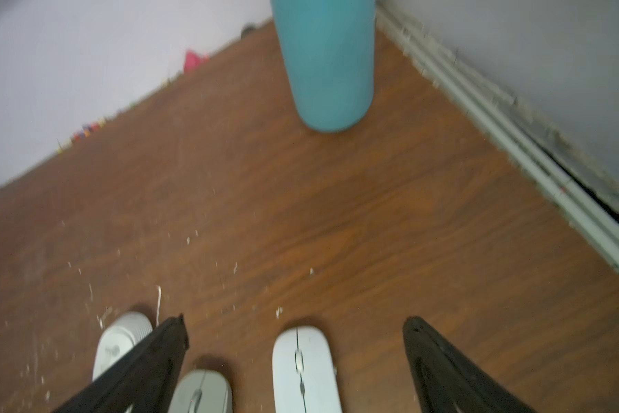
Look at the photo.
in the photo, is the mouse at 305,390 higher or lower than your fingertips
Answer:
Lower
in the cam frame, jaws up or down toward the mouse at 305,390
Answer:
Down
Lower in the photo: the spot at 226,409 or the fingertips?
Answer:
The spot at 226,409
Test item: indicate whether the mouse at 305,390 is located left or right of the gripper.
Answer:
Right
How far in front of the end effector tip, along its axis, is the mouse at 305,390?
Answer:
5.1cm
